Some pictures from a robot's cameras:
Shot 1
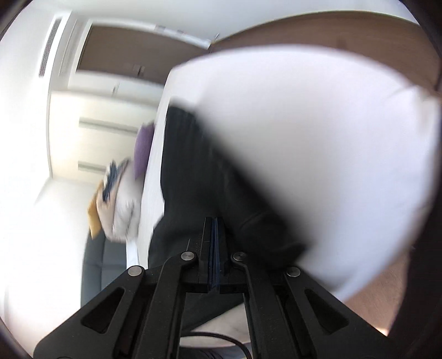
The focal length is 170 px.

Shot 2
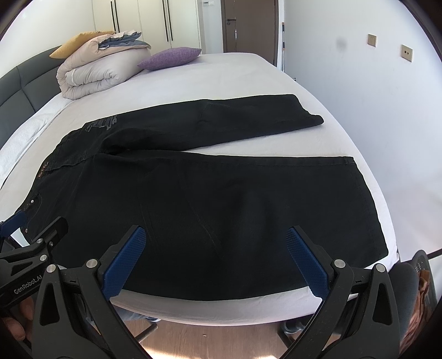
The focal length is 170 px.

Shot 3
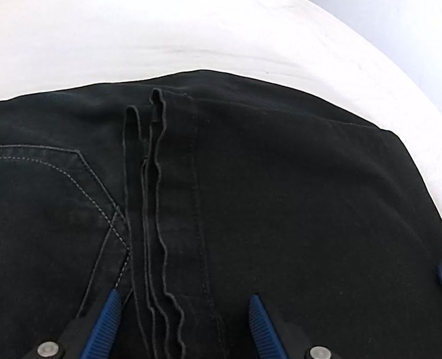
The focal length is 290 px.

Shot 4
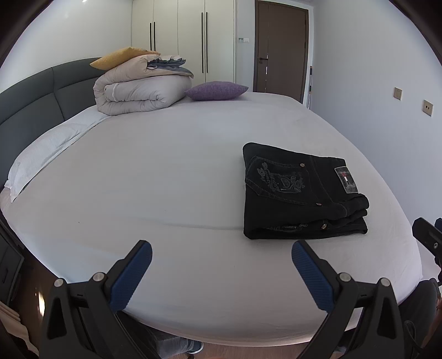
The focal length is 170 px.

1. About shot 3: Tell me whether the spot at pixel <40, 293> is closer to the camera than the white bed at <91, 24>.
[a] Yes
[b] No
a
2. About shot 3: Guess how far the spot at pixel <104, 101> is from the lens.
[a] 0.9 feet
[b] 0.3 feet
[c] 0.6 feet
c
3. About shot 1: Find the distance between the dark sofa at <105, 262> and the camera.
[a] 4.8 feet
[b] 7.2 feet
a
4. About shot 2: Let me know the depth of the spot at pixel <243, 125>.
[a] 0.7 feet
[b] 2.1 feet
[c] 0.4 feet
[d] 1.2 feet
d
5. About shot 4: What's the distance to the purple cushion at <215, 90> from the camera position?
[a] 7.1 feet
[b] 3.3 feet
b
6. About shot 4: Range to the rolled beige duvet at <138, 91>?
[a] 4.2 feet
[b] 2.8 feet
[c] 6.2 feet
b
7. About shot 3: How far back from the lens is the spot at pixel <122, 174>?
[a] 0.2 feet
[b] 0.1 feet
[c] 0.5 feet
c
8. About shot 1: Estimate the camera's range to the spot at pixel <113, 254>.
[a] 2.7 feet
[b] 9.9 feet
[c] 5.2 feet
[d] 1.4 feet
c
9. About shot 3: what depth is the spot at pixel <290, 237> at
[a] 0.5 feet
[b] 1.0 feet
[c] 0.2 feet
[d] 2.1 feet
a
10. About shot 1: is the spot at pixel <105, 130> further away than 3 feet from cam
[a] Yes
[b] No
a
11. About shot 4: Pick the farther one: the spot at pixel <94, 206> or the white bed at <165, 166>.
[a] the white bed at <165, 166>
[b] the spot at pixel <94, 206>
a
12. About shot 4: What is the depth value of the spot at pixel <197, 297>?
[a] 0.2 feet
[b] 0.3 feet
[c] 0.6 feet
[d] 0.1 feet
c
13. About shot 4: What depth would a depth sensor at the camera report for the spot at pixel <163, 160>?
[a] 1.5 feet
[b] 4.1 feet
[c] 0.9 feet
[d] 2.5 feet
a
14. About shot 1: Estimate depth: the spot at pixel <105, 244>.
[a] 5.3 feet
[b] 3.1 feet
a
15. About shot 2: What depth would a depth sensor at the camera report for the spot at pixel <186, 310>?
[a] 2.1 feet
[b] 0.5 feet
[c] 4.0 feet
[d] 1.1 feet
b
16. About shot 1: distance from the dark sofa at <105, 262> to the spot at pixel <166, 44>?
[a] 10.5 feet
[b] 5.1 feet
a
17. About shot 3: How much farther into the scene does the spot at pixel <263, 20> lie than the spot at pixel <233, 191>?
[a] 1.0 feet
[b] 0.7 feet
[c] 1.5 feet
a
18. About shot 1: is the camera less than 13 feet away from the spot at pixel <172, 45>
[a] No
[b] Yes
b
